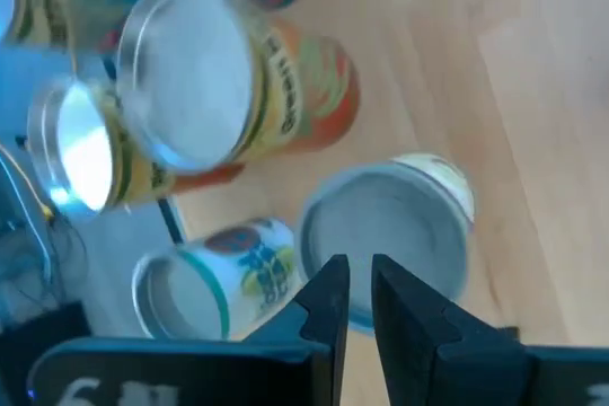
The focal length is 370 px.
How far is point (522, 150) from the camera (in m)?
0.307
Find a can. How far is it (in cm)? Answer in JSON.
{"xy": [237, 85], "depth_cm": 12.8}
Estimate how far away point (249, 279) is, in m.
0.201
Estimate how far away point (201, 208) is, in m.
0.493
